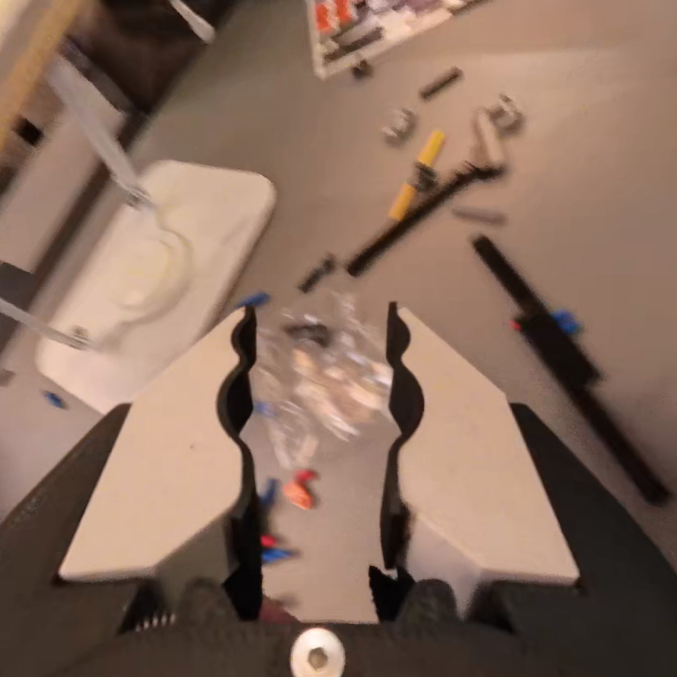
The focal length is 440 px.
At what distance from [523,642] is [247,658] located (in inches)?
1.25

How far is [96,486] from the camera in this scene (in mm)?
71

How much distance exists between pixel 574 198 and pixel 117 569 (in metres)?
0.282

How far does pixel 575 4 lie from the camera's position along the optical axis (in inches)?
12.36

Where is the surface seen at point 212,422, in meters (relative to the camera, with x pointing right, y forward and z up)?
(-0.025, 0.086, -0.017)

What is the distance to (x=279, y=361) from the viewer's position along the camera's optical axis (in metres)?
0.290

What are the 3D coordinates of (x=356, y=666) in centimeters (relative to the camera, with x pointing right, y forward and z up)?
(0.2, 4.7, -3.7)

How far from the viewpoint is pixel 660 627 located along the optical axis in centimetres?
5.6

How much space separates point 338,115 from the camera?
1.182ft

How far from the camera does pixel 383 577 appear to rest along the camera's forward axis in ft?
0.712

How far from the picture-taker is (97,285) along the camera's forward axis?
0.387 meters

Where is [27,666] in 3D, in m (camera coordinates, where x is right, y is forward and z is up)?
(-0.037, 0.049, -0.039)

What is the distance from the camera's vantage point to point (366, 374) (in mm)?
264

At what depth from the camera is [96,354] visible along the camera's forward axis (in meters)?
0.356
